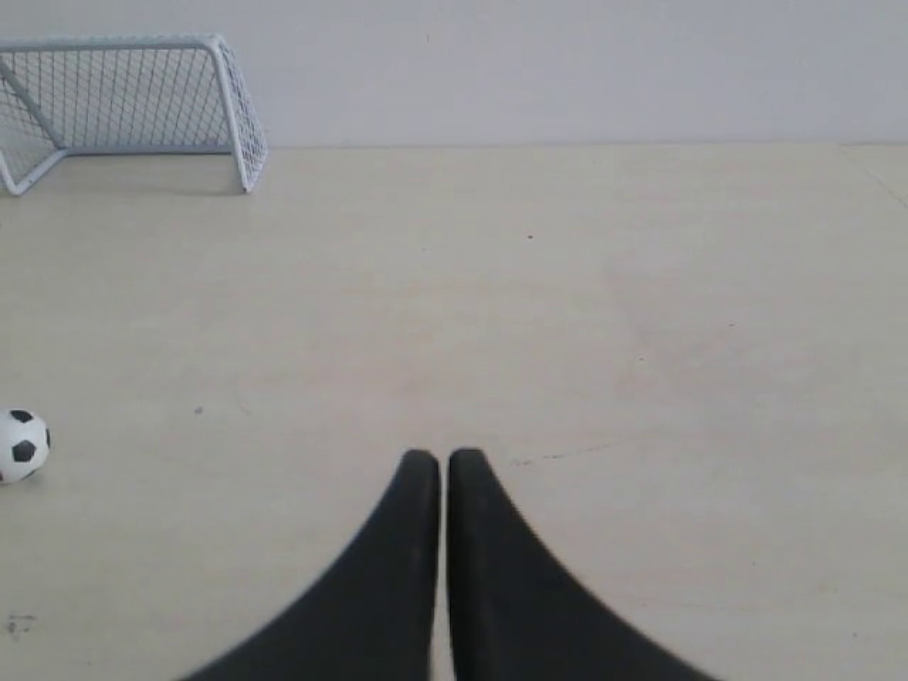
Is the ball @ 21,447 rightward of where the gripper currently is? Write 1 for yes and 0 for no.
0
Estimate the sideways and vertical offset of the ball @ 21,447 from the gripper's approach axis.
19.6 cm to the left, 10.1 cm down
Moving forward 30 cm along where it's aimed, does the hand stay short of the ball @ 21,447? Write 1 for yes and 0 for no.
0
